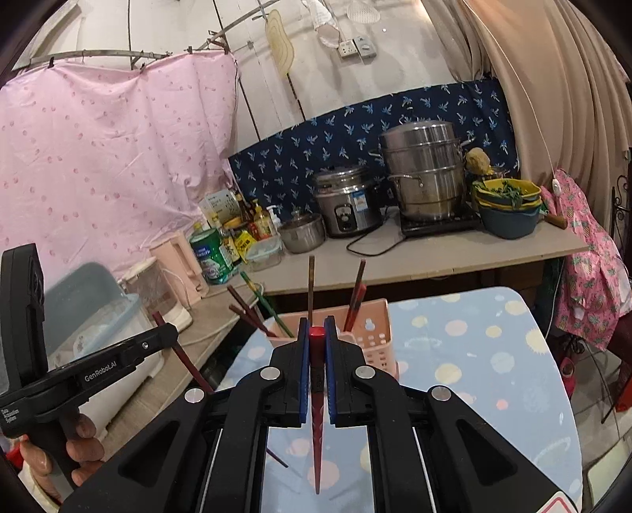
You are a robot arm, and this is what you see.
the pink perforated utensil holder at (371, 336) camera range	15.3 in
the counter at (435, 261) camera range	24.2 in
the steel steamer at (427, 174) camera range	25.5 in
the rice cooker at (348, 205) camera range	34.5 in
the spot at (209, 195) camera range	44.0 in
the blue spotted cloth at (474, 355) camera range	13.6 in
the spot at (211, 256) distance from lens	34.7 in
